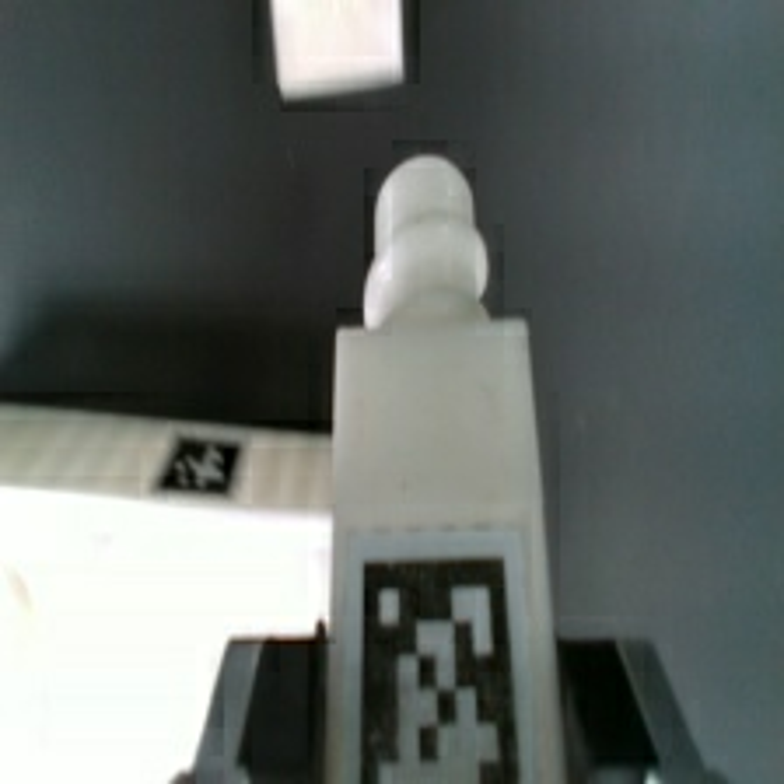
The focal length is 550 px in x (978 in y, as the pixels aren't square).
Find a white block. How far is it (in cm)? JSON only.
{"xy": [341, 43], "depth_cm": 12.8}
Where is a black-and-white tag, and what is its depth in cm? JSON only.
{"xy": [439, 673], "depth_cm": 7.2}
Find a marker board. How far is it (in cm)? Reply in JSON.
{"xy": [106, 449], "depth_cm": 16.5}
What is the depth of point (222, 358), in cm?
17.8
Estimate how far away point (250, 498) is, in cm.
15.7
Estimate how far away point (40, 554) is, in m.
0.19
